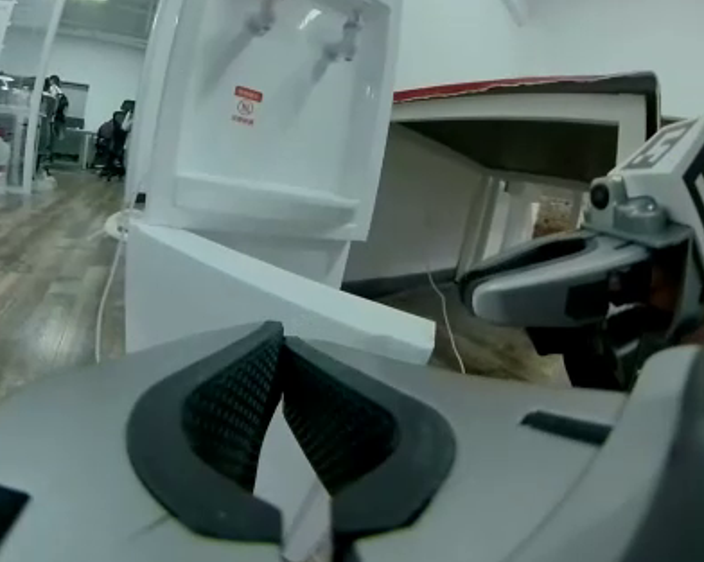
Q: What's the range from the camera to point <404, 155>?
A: 1.06 metres
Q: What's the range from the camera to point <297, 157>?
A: 0.31 metres
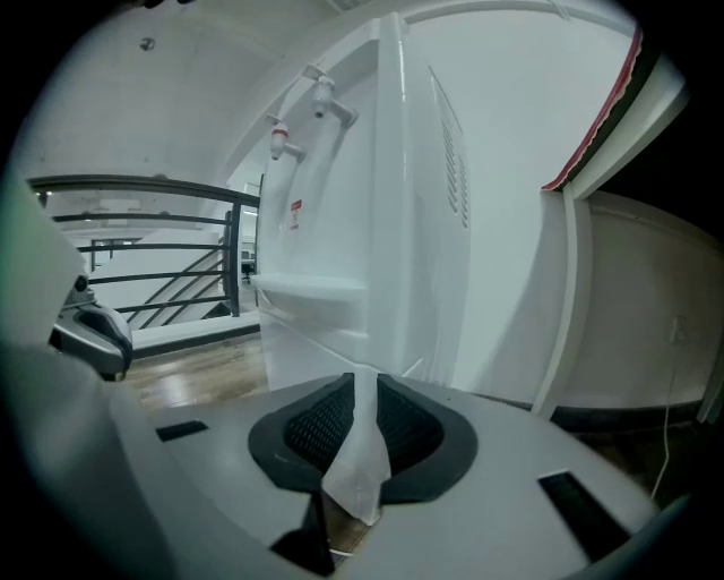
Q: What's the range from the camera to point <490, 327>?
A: 0.42 metres
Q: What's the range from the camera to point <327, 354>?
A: 0.14 metres
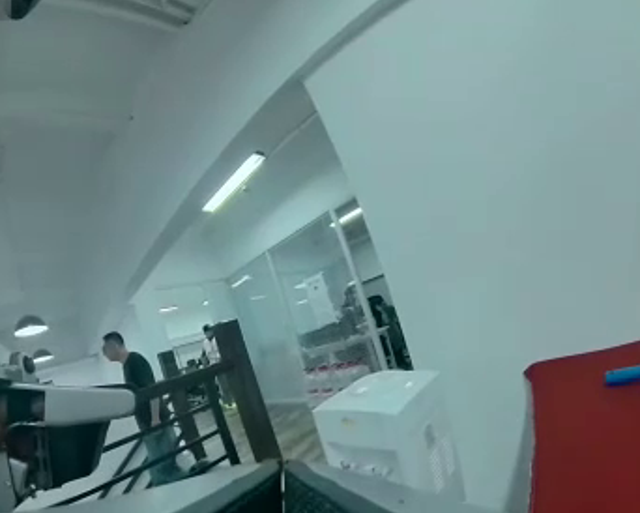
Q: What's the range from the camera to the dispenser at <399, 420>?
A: 0.55 metres
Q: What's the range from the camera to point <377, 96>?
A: 1.07 metres
